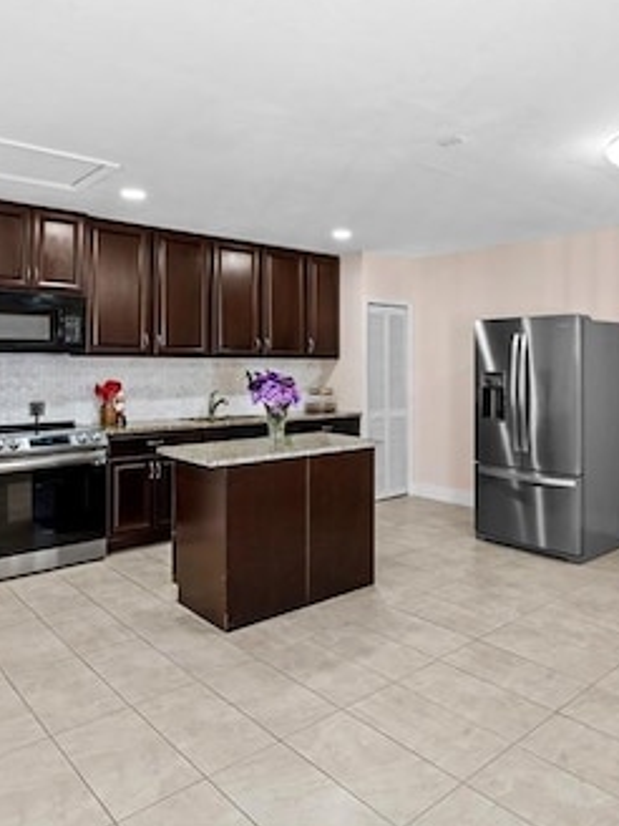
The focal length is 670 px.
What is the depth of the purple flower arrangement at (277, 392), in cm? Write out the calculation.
Endpoints: (247, 391), (300, 391)
True size: about 29.3 cm
Size in pixels = 300 - 247 = 53 px
Depth = focal length * true size / size in pixels = 670 * 29.3 / 53 = 370.4 cm
